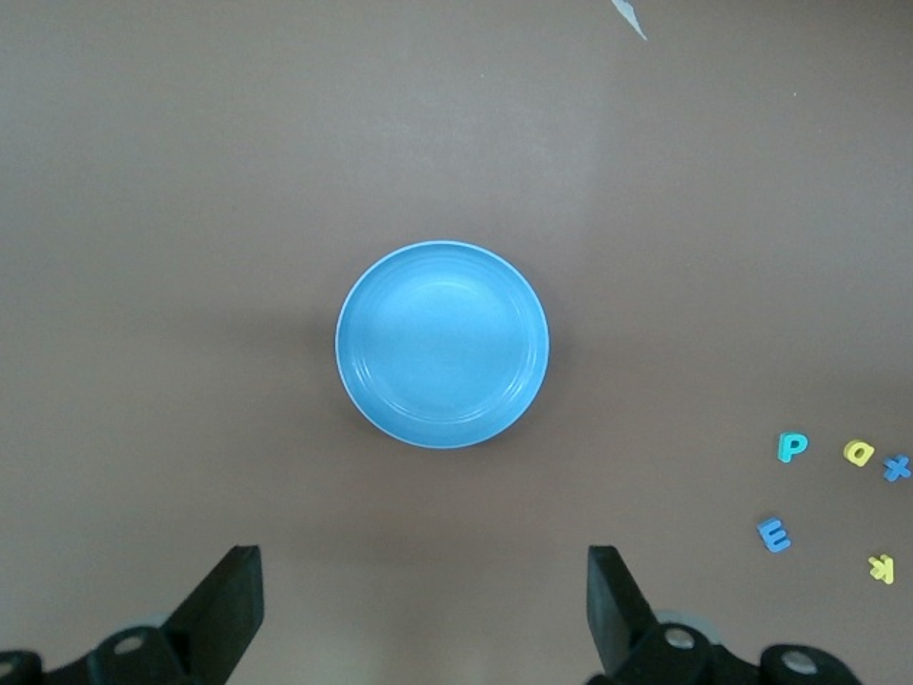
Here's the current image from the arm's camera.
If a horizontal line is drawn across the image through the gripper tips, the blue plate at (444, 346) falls above it.
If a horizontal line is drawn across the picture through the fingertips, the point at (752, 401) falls above it.
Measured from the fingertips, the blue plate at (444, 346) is 37 cm away.
